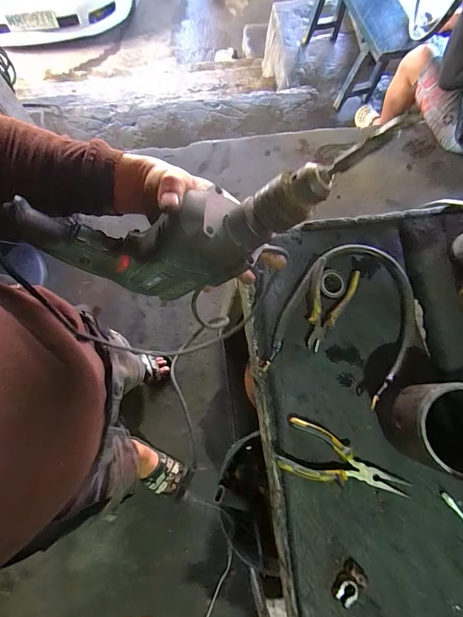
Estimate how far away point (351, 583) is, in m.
0.454
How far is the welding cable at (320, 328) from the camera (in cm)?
57.2
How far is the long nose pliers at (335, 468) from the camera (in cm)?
51.2
